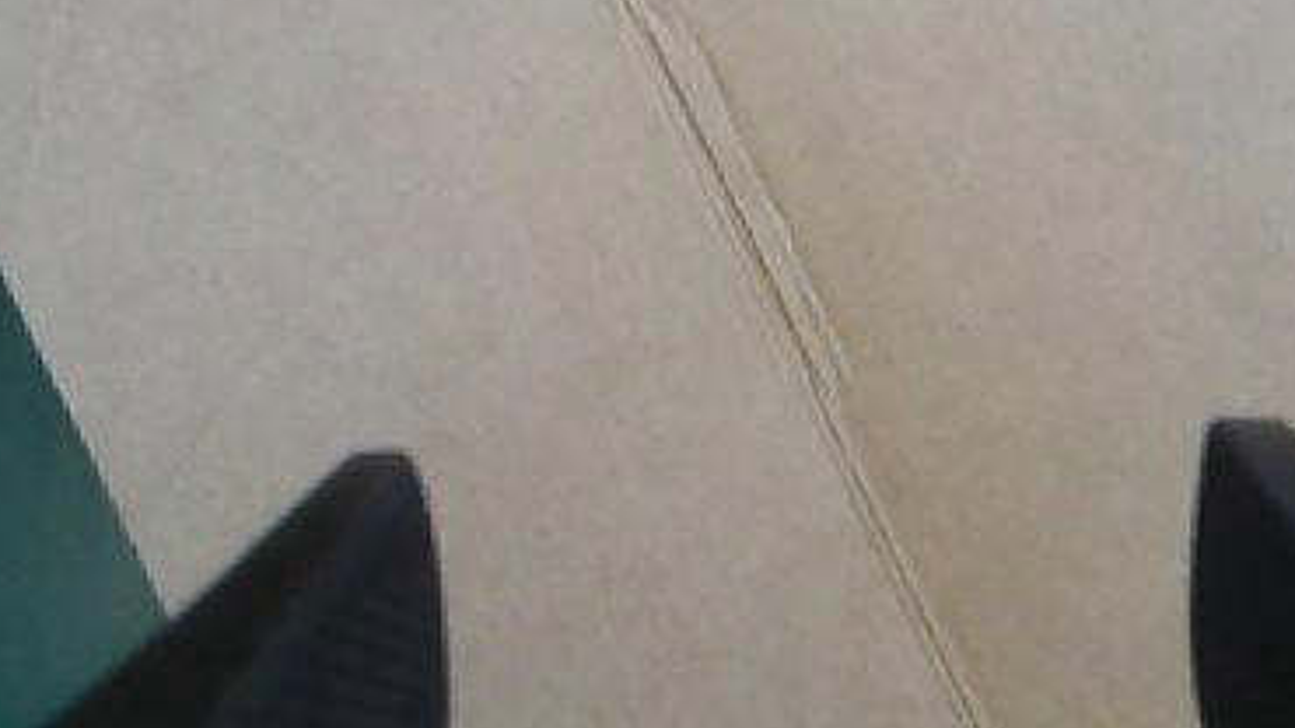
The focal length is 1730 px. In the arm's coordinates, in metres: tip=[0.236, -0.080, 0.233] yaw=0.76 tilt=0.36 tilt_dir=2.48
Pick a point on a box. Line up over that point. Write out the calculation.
Box: at (747, 201)
Where the gripper would land: (863, 291)
Gap right in the image ≈ -0.019 m
Gap up in the image ≈ 0.015 m
Image right, in the arm's axes = (cos(yaw), sin(yaw)) = (cos(0.76), sin(0.76)) = (0.725, 0.689)
Image up, in the arm's axes = (-sin(yaw), cos(yaw)) = (-0.689, 0.725)
Move = gap right × image right + gap up × image up = -0.019 × (0.725, 0.689) + 0.015 × (-0.689, 0.725) = (-0.024, -0.002) m
Target = tip + move = (0.236, -0.080) + (-0.024, -0.002) = (0.212, -0.082) m
Length of the move = √((-0.024)² + (-0.002)²) = 0.024 m
Lined up before the move (within 0.02 m)? 0.024 ≥ 0.02, so no
